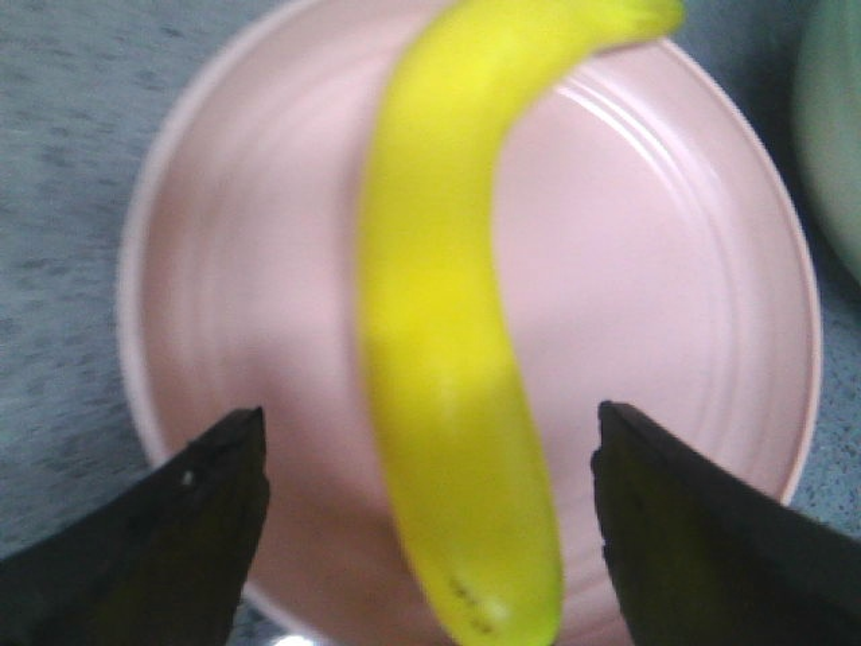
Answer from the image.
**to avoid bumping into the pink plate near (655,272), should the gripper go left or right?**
Left.

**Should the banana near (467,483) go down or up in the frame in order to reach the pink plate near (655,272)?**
Up.

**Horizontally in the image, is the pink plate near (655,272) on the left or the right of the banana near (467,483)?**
Right.

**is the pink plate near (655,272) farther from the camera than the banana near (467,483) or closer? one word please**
Farther.

